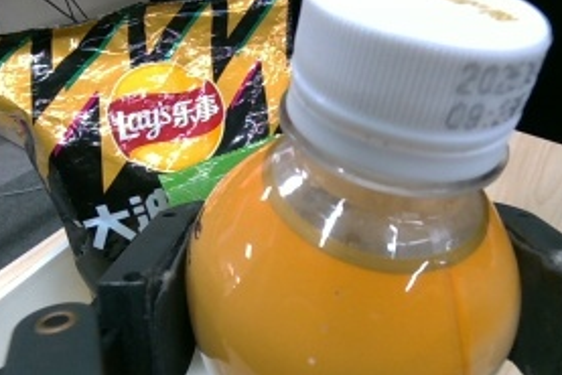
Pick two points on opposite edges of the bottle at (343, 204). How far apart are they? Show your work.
Actual size ≈ 5.1 cm
Edges: (216, 190), (500, 222)
Size in the image = sqrt((500 - 216)^2 + (222 - 190)^2) = 286 px
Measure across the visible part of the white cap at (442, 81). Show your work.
Actual size ≈ 3.0 cm
Edges: (294, 53), (525, 97)
Size in the image = sqrt((525 - 294)^2 + (97 - 53)^2) = 235 px
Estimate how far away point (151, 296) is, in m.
0.069
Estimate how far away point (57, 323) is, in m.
0.065
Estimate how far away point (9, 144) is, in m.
1.561
